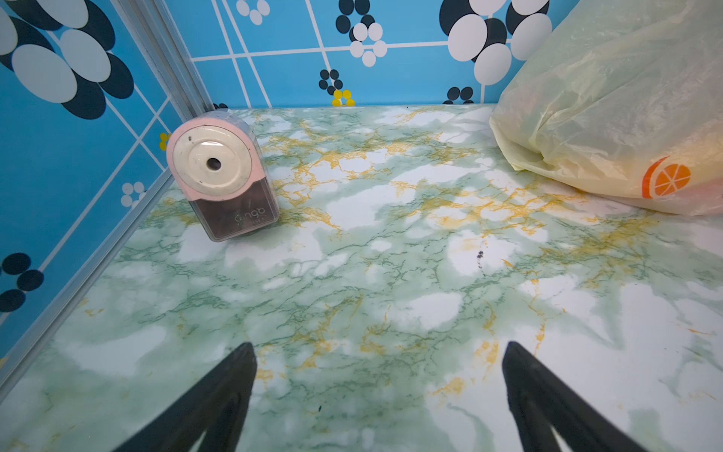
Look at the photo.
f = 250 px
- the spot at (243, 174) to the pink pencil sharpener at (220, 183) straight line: 16mm
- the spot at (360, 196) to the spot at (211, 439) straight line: 208mm
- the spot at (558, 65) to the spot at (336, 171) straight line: 250mm
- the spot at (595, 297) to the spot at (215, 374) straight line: 240mm
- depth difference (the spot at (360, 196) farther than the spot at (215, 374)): 190mm
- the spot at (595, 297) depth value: 189mm
